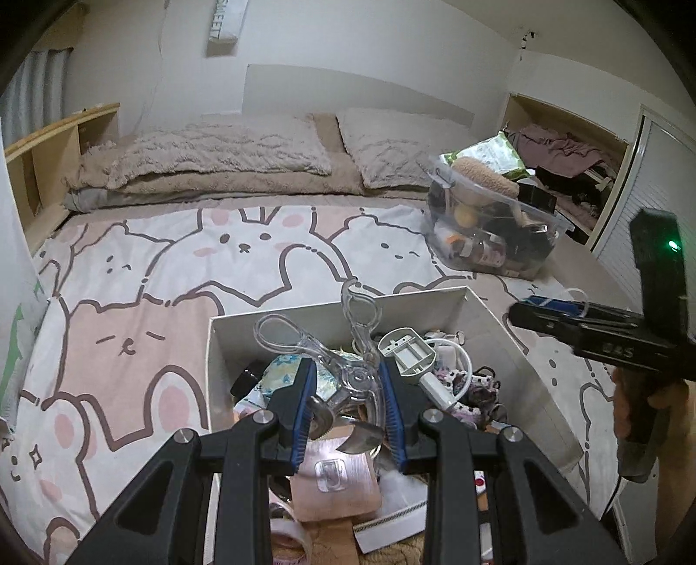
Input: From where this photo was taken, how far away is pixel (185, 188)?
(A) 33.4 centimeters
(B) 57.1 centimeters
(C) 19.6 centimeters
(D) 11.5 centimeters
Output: B
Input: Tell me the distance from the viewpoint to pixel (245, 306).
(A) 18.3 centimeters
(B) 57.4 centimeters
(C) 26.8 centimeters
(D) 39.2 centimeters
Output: D
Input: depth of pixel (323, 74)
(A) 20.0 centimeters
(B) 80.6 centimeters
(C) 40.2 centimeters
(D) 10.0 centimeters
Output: B
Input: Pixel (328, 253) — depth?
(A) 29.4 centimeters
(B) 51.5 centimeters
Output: B
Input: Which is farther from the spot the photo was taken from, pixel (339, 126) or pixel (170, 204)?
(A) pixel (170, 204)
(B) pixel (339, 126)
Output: B
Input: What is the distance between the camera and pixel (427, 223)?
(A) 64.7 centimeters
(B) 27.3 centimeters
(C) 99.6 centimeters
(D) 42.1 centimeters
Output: A
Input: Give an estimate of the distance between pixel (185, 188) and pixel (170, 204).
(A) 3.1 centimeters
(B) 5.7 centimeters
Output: B
